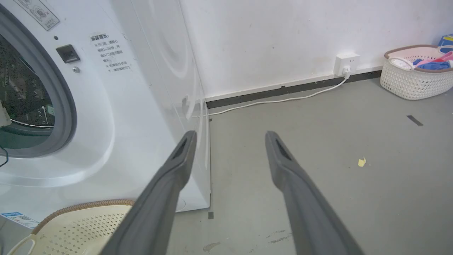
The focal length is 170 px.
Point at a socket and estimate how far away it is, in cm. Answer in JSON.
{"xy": [347, 58], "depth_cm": 77.0}
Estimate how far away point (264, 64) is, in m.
0.781
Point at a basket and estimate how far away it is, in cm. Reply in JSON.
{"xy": [416, 83], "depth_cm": 65.5}
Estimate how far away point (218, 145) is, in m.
0.712
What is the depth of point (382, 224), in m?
0.410
